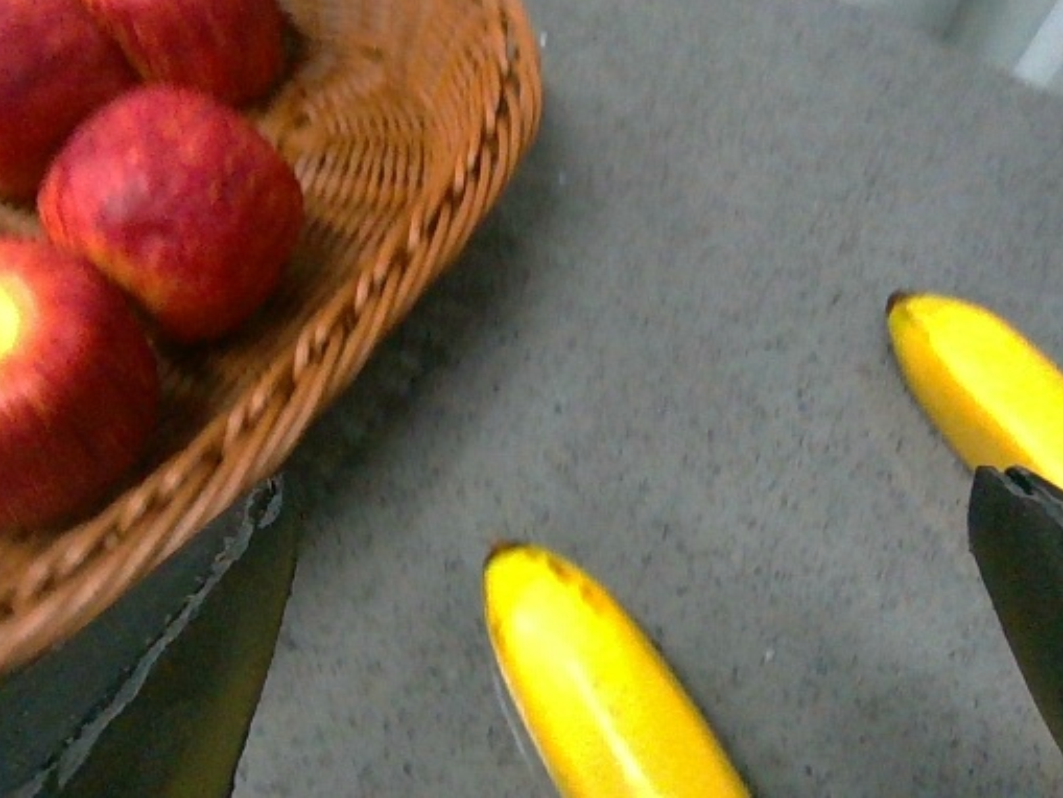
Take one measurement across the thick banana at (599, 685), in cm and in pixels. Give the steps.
Actual size ~ 3.5 cm
Edge pixels: (528, 730), (654, 651)
Size in the image = sqrt((654 - 528)**2 + (730 - 651)**2) = 149 px
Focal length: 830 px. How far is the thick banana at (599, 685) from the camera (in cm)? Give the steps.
Distance = focal length * actual size / size in the image = 830 * 3.5 / 149 = 19.5 cm
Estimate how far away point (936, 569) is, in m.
0.253
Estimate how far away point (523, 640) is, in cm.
20.4
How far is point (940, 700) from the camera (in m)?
0.230
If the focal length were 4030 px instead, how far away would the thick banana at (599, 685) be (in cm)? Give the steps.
Distance = focal length * actual size / size in the image = 4030 * 3.5 / 149 = 94.7 cm
